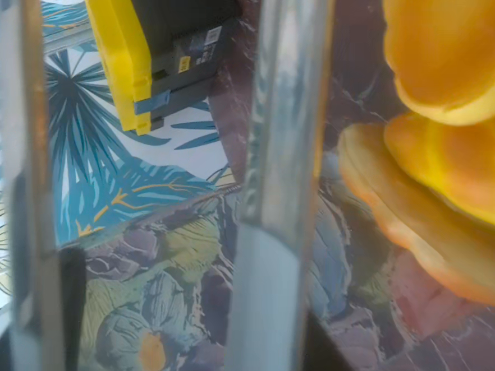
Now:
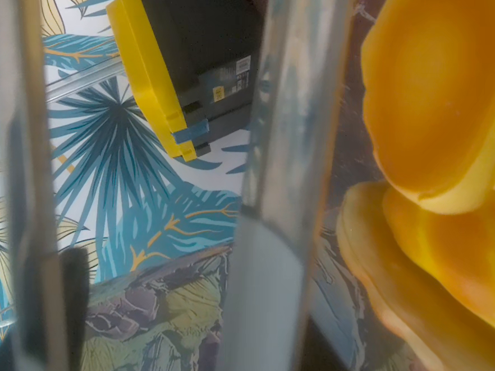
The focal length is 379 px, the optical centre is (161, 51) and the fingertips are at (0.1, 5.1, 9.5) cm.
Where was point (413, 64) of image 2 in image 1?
out of view
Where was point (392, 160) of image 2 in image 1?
[415, 82]
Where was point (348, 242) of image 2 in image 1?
[354, 168]
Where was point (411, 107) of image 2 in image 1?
[438, 34]
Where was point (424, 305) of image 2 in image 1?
[426, 212]
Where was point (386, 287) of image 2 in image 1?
[392, 200]
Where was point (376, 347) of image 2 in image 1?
[360, 268]
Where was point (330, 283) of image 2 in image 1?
[321, 217]
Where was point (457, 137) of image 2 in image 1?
[488, 52]
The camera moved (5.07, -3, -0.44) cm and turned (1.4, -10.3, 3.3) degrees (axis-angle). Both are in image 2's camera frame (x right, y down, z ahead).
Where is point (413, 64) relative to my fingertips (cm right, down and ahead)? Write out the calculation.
Match in image 1: out of view, so can't triangulate
Depth by eye ≈ 13.8 cm
Right of the camera = (x - centre x) · depth / focal length = (413 - 161) · 13.8 / 379 = 9.2 cm
Down from the camera = (y - centre y) · depth / focal length = (64 - 51) · 13.8 / 379 = 0.5 cm
Offset = (right, down, depth) - fingertips = (9.2, 0.5, 13.8) - (0.1, 5.1, 9.5) = (9.1, -4.6, 4.3) cm
Would the fingertips close on that exact spot? no
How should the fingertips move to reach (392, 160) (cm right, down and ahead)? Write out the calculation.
Match in image 1: (415, 82)
Lens distortion: small
With the camera's turn undone = (415, 82) rotated by (-1.4, 10.3, -3.3) degrees = (531, 78)
Parallax in x = 531 - 392 = 139 px
Pixels from centre = 531 - 161 = 370 px
Depth = (focal length · move right - pixels from centre · move ahead) / parallax = (379 · 5.07 - 370 · (-0.44)) / 139 = (1921.53 - (-162.8)) / 139 = 2084.33 / 139 = 15.0 cm
Right of the camera ≈ 9.2 cm
Down from the camera ≈ 4.0 cm
Offset = (right, down, depth) - fingertips = (9.2, 4.0, 15.0) - (0.1, 5.1, 9.5) = (9.1, -1.1, 5.5) cm
Would the fingertips close on that exact spot? no
